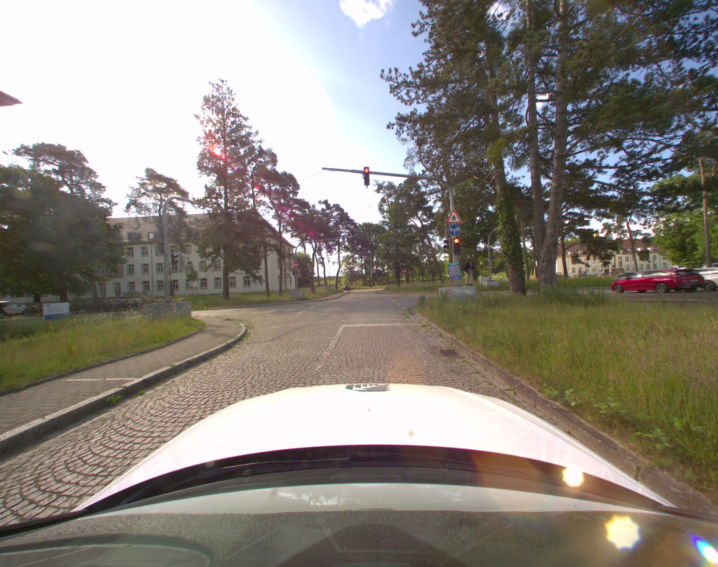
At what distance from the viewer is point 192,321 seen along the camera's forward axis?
38.5ft

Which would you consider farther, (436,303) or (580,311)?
(436,303)

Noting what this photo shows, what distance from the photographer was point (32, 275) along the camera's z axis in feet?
86.2

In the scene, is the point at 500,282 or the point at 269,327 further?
the point at 500,282

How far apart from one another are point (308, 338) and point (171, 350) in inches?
135

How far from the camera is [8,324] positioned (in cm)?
1553

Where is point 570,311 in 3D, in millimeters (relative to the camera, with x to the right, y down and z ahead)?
(5805, 825, 7558)

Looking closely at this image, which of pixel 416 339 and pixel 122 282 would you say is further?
pixel 122 282

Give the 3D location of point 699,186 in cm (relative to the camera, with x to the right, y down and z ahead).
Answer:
(1443, -405, 1156)

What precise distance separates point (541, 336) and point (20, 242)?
3531cm

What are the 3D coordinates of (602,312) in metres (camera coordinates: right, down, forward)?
(6.34, 0.81, 7.14)

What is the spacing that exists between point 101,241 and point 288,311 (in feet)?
76.4

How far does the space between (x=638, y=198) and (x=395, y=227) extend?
32752 mm

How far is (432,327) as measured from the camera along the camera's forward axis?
8767mm

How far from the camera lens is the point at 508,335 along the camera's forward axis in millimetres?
5435

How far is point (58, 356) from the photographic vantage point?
18.4 feet

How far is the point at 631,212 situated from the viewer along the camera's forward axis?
1508cm

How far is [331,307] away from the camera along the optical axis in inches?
719

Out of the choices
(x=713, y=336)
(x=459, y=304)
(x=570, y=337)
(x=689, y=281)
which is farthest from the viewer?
(x=689, y=281)

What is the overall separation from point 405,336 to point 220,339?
18.6 ft

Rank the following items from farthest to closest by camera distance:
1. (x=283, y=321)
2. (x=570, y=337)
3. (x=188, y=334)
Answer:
1. (x=283, y=321)
2. (x=188, y=334)
3. (x=570, y=337)

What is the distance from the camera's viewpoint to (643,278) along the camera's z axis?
17.2 meters

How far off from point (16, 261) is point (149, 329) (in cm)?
2368
